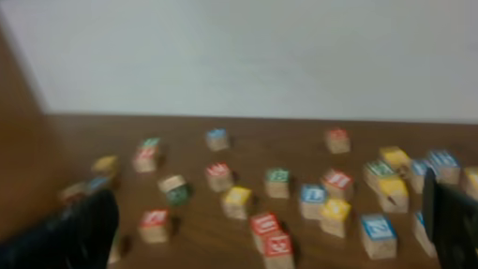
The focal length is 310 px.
Q: Measure the sideways offset of the yellow block located at 336,208 from the jaws.
Options: 3.3 inches to the left | 3.3 inches to the right
A: 3.3 inches to the right
Q: Does reaching the blue-faced cube located at 313,194 mean moving the hand left or right?
Options: right | left
A: right
Q: Determine if the end effector, advanced 16 inches along its pointing direction, would still be short of the yellow block located at 336,208.
Options: Yes | No
A: No
